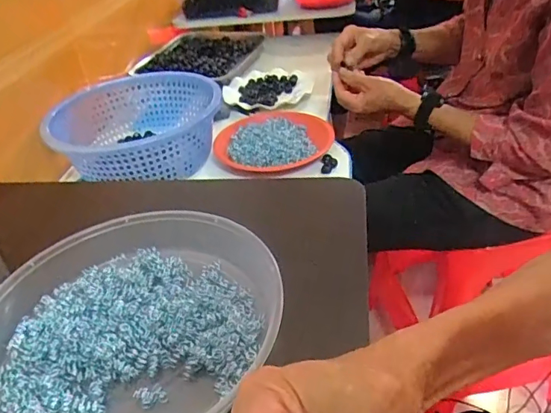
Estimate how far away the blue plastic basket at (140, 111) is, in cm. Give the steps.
Edge pixels: (39, 126), (213, 121)
Physical size ≈ 29.1 cm
Size in the image = sqrt((213 - 39)^2 + (126 - 121)^2) = 174 px
Focal length ≈ 480 px
Depth = focal length * physical size / size in the image = 480 * 29.1 / 174 = 80.3 cm
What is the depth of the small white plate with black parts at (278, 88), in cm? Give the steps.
Edge pixels: (222, 94), (314, 84)
Physical size ≈ 19.2 cm
Size in the image = sqrt((314 - 222)^2 + (94 - 84)^2) = 93 px
Depth = focal length * physical size / size in the image = 480 * 19.2 / 93 = 99.1 cm
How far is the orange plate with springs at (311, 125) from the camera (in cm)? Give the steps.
Edge pixels: (213, 140), (334, 140)
Physical size ≈ 20.1 cm
Size in the image = 334 - 213 = 121 px
Depth = focal length * physical size / size in the image = 480 * 20.1 / 121 = 79.7 cm
